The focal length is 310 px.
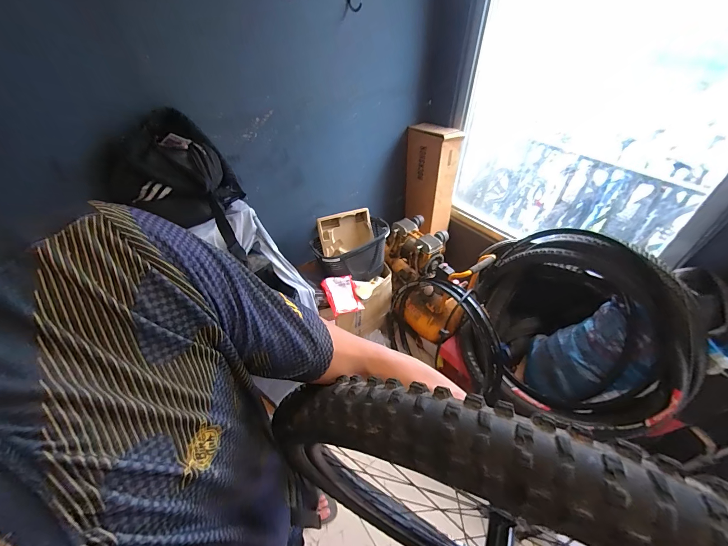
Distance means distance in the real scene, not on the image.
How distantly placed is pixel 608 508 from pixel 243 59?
1.159 meters

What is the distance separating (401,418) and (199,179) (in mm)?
929

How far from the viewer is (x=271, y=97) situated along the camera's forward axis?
3.661 ft

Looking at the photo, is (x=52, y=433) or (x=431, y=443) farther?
(x=431, y=443)

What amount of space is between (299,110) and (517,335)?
136.5 centimetres

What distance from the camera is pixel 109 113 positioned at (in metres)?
0.843

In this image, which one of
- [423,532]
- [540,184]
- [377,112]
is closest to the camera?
[423,532]

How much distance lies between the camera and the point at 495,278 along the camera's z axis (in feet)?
4.458

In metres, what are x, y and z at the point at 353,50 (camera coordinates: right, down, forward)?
(-0.040, -0.849, 1.201)

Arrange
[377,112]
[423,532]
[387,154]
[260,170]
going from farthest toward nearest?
[387,154]
[377,112]
[260,170]
[423,532]

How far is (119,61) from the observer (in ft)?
2.705

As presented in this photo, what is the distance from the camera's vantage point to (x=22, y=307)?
15.9 cm

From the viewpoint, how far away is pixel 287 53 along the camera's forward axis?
1.103 m

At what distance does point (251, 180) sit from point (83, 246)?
1.123 metres

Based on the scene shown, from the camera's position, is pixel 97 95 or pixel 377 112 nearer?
pixel 97 95

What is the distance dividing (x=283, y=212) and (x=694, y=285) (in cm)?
148.5

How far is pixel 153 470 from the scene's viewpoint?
0.178 meters

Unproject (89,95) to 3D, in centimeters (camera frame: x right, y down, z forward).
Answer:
(-69.3, -44.8, 79.6)

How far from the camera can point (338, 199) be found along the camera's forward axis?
1.477 metres

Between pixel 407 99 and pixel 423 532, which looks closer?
pixel 423 532

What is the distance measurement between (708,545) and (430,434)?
146mm

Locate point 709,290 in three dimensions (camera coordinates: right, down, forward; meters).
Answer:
(1.090, 0.056, 0.992)

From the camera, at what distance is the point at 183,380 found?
0.206 metres
